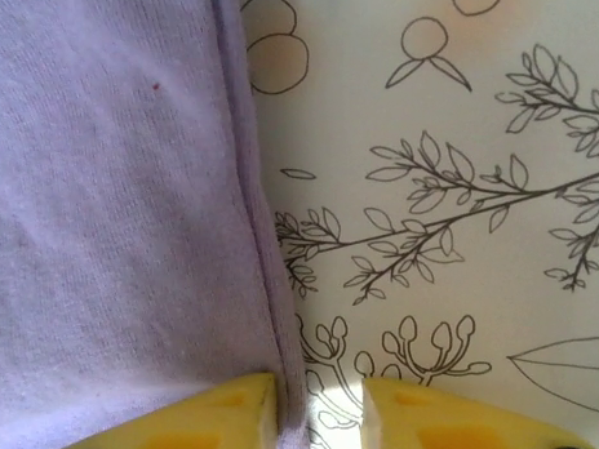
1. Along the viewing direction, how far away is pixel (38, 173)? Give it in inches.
3.3 in from the camera.
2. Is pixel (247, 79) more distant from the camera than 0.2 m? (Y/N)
N
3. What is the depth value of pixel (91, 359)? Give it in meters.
Estimated at 0.092 m.
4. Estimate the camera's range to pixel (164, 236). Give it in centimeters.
Roughly 8.2 cm.
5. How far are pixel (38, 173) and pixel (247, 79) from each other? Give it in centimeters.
Just about 3.8 cm.
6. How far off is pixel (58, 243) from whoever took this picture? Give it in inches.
Roughly 3.4 in from the viewpoint.
